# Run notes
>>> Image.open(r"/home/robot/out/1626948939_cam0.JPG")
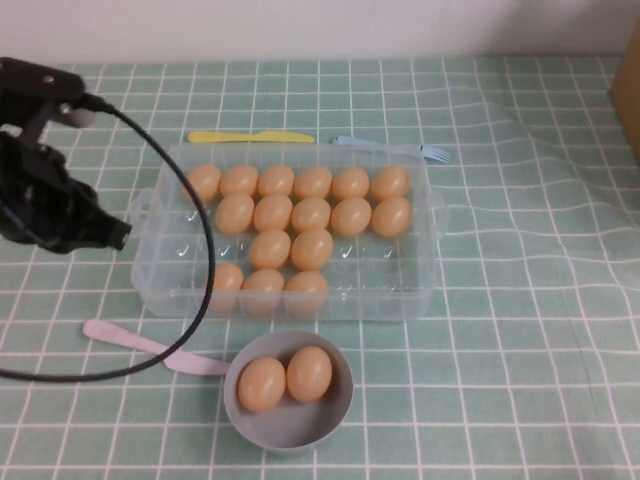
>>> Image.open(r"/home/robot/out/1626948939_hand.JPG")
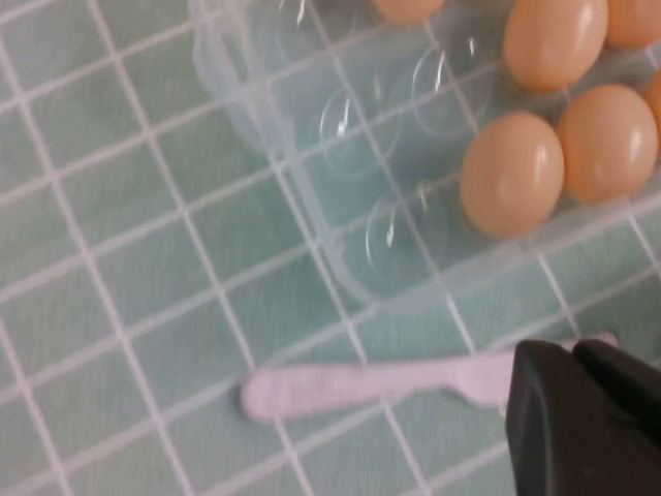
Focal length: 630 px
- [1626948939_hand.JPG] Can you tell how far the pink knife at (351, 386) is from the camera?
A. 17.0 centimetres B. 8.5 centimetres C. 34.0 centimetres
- C.
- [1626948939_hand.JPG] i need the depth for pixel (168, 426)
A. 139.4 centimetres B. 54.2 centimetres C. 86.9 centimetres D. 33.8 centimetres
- D.
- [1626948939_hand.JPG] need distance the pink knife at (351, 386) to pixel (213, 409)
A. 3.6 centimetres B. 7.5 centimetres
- B.
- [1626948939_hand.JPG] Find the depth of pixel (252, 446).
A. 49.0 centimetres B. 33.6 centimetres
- B.
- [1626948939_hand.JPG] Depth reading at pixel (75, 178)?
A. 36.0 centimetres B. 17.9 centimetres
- A.
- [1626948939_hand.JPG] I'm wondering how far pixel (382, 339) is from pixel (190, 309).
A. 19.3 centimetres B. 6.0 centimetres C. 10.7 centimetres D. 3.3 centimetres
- C.
